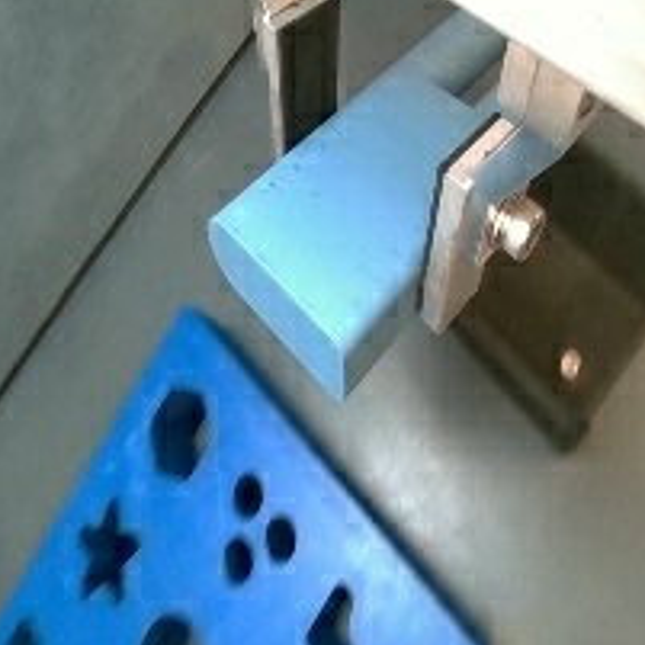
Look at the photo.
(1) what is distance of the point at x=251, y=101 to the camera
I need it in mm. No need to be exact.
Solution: Maybe 398 millimeters.
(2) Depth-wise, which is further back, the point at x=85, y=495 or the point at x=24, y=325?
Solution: It's the point at x=24, y=325.
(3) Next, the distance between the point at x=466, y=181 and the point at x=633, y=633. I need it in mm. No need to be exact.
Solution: ~239 millimeters
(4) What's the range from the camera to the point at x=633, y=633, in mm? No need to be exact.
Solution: That's 251 millimeters.
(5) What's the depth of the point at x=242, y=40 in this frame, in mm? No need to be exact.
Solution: Approximately 402 millimeters.
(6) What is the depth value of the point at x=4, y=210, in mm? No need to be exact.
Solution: 386 millimeters, roughly.
